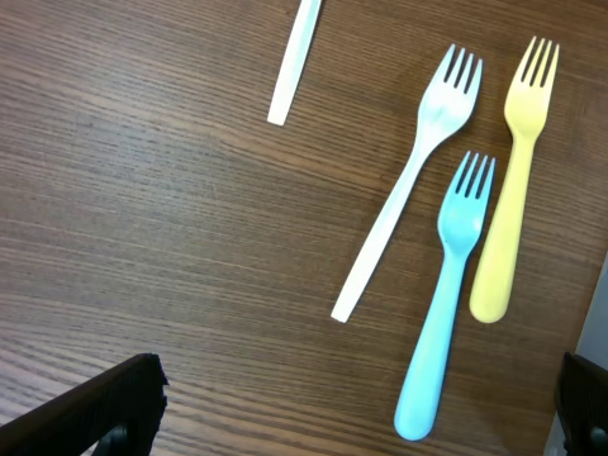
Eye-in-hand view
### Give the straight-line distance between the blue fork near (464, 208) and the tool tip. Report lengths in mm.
152mm.

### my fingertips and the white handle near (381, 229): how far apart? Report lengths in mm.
Distance is 135mm.

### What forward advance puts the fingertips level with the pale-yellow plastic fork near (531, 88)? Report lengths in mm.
I'd say 174mm.

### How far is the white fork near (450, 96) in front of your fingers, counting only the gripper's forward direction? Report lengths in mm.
I'd say 158mm.

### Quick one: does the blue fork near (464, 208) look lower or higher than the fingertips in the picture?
In the picture, the blue fork near (464, 208) appears higher than the fingertips.

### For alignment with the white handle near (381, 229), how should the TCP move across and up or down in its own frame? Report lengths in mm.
Shift 12mm right and 28mm down.

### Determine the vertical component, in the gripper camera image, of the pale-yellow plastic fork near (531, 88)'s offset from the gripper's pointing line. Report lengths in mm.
Around 42mm up, I think.

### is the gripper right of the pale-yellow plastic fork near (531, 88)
no

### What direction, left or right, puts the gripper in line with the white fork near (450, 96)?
Confirmed: right.

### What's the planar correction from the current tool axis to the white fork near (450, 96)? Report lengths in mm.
Shift 48mm right and 39mm up.

